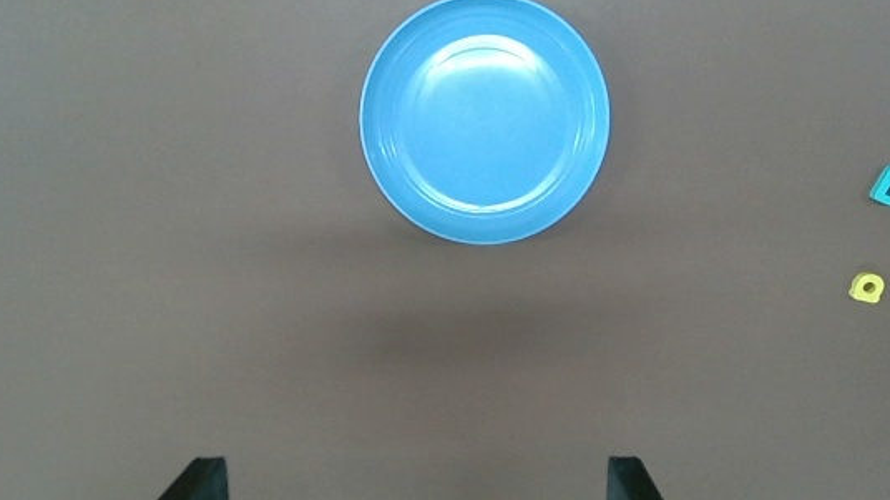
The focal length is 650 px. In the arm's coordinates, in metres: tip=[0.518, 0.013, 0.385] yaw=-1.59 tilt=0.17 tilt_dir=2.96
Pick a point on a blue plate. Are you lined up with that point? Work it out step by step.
Blue plate: at (485, 105)
Going straight down, the gripper lands at: (459, 188)
Error right in the picture ≈ 0.023 m
Error up in the picture ≈ 0.067 m
Picture right, in the arm's axes = (cos(yaw), sin(yaw)) = (cos(-1.59), sin(-1.59)) = (-0.019, -1.000)
Picture up, in the arm's axes = (-sin(yaw), cos(yaw)) = (1.000, -0.019)
Move = error right × picture right + error up × picture up = 0.023 × (-0.019, -1.000) + 0.067 × (1.000, -0.019) = (0.067, -0.024) m
Goal = tip + move = (0.518, 0.013) + (0.067, -0.024) = (0.585, -0.011) m
Length of the move = √(0.067² + (-0.024)²) = 0.071 m
Lined up (within 0.02 m)? 0.071 ≥ 0.02, so no
